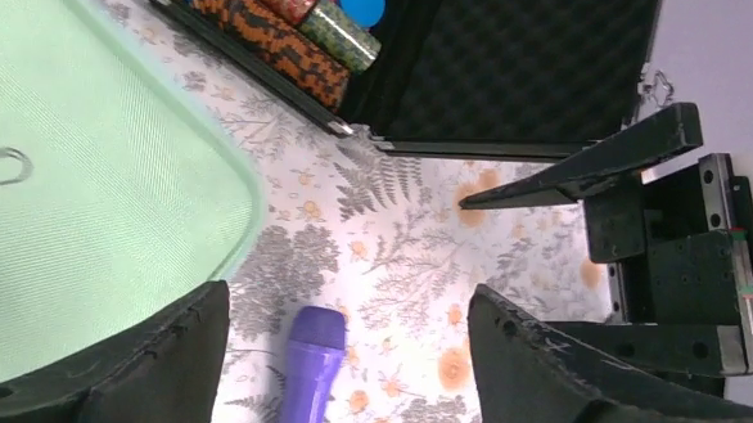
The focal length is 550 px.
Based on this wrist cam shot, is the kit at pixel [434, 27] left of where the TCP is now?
No
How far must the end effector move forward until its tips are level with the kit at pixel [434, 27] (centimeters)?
Around 40.6 centimeters
